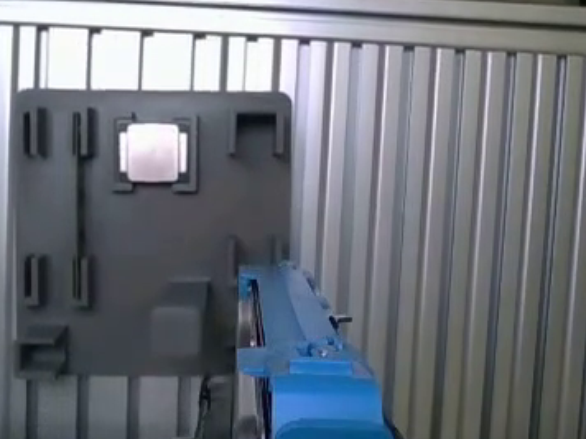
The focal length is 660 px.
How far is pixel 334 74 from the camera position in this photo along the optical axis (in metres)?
0.51

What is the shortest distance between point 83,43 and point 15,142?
9.0 centimetres

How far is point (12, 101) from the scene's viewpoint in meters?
0.47

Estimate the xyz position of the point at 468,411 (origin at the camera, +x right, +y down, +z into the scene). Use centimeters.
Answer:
(13.7, 15.2, 52.7)

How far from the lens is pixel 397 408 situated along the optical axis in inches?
20.49

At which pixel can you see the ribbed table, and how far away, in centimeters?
(534,219), 52.8 centimeters

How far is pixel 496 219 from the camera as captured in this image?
52.5cm

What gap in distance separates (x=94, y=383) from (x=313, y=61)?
0.30 meters

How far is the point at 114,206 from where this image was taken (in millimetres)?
480

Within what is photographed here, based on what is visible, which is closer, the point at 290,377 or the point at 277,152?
the point at 290,377

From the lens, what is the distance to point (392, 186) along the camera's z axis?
1.687ft

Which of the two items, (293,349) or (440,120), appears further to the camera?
(440,120)

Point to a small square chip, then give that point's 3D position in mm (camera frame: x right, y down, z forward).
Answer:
(152, 153), at (-104, -48, 472)

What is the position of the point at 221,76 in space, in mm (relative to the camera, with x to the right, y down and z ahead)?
(-55, -109, 495)

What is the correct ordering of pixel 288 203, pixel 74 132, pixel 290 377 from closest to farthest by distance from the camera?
pixel 290 377
pixel 74 132
pixel 288 203

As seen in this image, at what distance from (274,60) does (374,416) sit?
1.365 feet

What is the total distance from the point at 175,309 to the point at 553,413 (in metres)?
0.34

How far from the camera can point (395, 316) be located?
1.704 feet

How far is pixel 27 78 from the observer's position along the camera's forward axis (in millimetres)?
475
